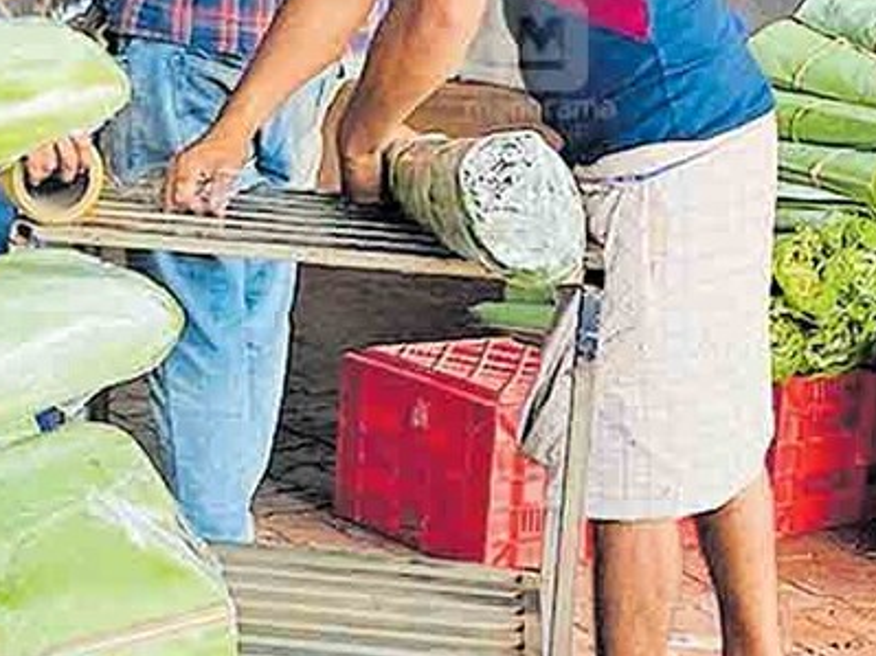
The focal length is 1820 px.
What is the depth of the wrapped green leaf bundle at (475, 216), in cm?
180.2
